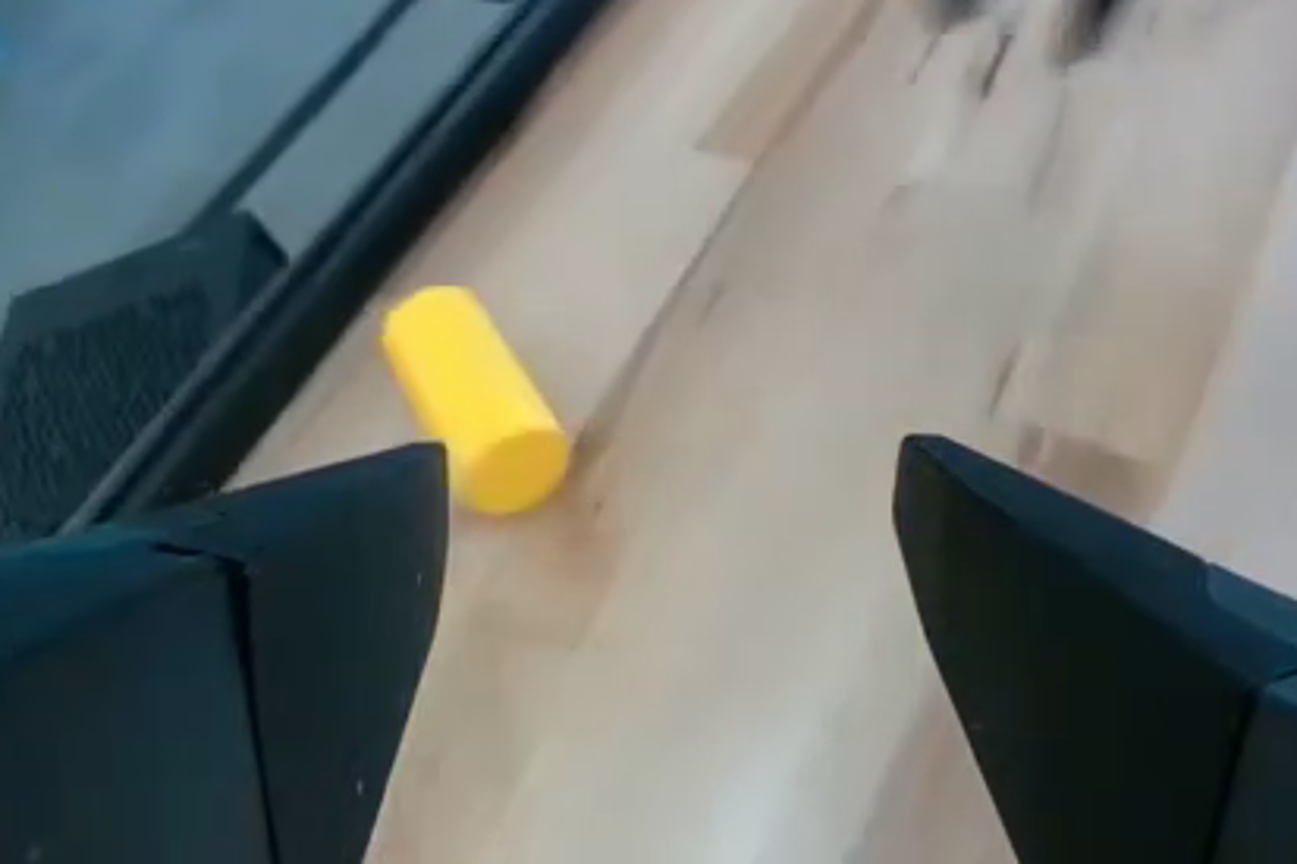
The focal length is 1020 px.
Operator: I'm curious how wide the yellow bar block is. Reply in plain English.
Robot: It measures about 0.030 m.
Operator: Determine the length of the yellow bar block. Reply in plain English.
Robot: around 0.069 m
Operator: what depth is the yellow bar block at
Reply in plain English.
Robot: Approximately 0.259 m.
